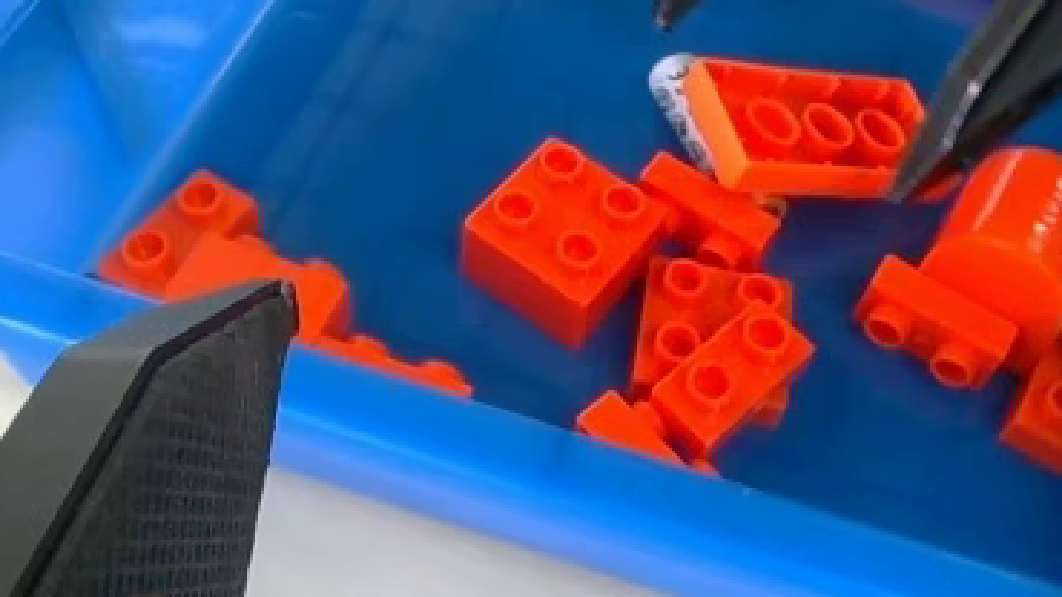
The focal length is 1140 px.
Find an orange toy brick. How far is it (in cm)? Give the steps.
Position in the image: (564, 236)
Edge pixels: (495, 192), (629, 286)
Apparent span = √((629 − 495)² + (286 − 192)²) = 164 px
True span ≈ 3.3 cm
Depth = focal length × true span / apparent span = 1140 × 3.3 / 164 = 22.9 cm
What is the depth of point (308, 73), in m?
0.263
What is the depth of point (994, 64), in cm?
21.1
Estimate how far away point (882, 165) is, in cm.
25.0
